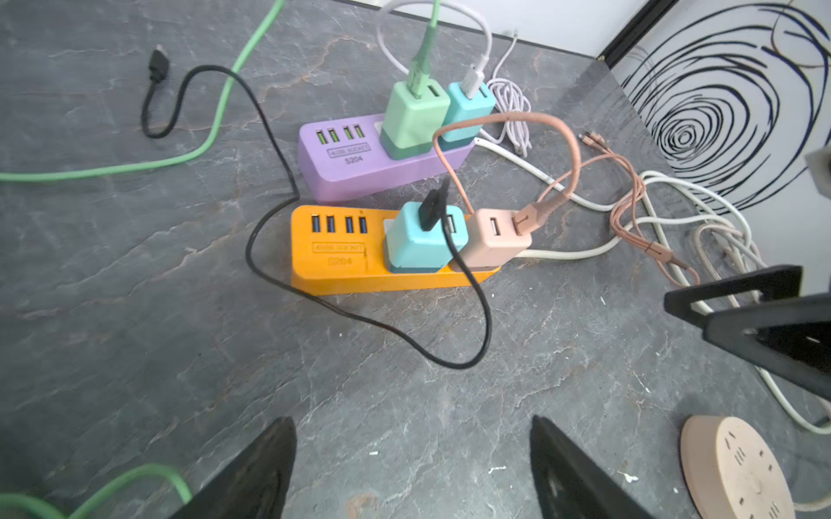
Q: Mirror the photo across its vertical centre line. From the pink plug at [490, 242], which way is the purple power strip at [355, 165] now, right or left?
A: right
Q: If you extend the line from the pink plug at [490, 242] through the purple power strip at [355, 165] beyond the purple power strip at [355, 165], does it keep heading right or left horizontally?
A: left
